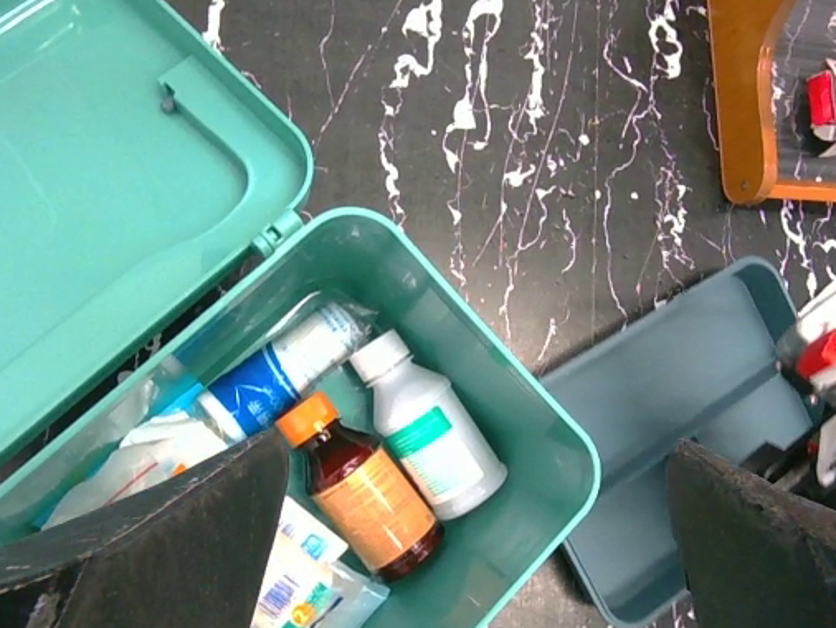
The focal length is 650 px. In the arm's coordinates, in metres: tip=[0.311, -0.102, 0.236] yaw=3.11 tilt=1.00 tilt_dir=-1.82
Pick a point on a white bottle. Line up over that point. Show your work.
White bottle: at (435, 440)
Spot straight below the gripper: (360, 438)
Offset right in the image ≈ 0.036 m
Offset up in the image ≈ -0.001 m
Image right, in the arm's axes = (cos(yaw), sin(yaw)) = (cos(3.11), sin(3.11)) = (-1.000, 0.032)
Image up, in the arm's axes = (-sin(yaw), cos(yaw)) = (-0.032, -1.000)
Move = offset right × image right + offset up × image up = 0.036 × (-1.000, 0.032) + (-0.001) × (-0.032, -1.000) = (-0.036, 0.002) m
New position = tip + move = (0.311, -0.102) + (-0.036, 0.002) = (0.275, -0.100) m
Distance to move = √((-0.036)² + 0.002²) = 0.036 m
Lined up before moving (within 0.02 m)? 0.036 ≥ 0.02, so no
